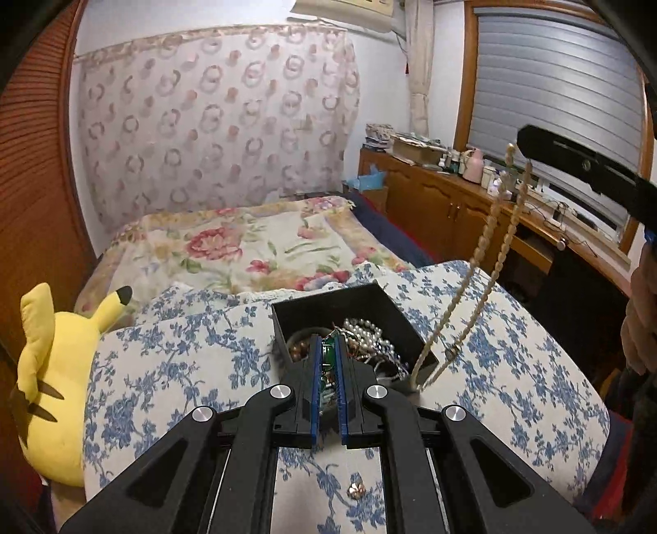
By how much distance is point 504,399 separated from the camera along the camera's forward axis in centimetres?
23.0

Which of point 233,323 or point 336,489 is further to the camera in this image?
point 233,323

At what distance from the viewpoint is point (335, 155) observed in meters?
2.011

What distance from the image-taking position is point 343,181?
6.856ft

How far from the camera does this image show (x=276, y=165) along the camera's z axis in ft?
6.225

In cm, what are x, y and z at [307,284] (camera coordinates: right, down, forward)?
(-6.4, 1.4, 80.0)

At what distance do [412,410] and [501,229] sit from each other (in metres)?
1.423

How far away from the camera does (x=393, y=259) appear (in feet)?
3.220

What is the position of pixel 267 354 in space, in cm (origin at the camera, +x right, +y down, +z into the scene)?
(-6.8, 8.5, 27.4)

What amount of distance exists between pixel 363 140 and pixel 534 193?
1553 mm

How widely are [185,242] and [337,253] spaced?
68.7cm

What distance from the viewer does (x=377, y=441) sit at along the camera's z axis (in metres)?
0.066

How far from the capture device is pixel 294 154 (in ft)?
6.218

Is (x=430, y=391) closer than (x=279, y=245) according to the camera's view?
Yes

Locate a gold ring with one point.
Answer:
(356, 489)

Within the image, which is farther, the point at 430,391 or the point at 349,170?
the point at 349,170

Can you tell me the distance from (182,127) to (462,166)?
206.2 cm

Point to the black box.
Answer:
(329, 302)

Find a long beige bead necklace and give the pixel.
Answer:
(480, 248)

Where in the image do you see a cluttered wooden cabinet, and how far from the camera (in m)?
(444, 193), 1.428 m

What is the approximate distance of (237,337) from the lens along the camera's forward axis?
0.290 meters

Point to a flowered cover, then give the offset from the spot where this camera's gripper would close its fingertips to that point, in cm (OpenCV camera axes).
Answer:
(246, 247), offset (-33.4, -16.9, 87.2)

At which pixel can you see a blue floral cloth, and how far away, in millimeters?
[185,370], 241 millimeters
